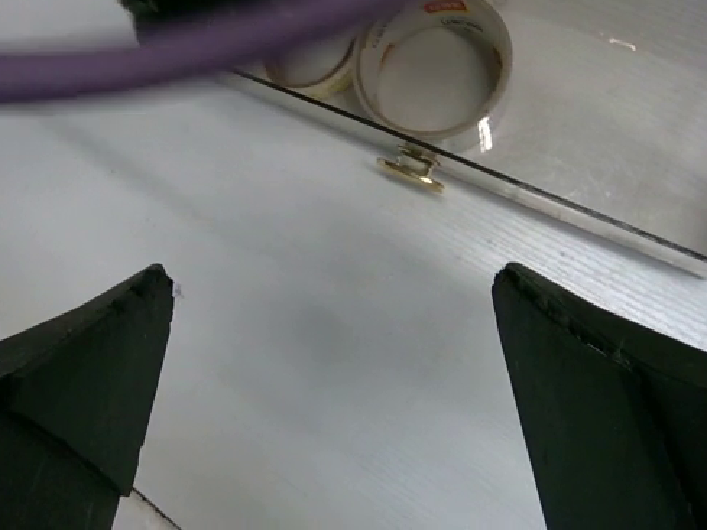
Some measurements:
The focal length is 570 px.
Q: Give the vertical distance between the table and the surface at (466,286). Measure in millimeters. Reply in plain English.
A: It's 0 mm up.
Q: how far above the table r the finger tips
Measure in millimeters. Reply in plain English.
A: The tips are 189 mm up.
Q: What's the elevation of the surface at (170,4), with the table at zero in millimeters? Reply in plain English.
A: It's 165 mm up.
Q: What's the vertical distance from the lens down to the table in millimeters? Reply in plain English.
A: It's 335 mm up.
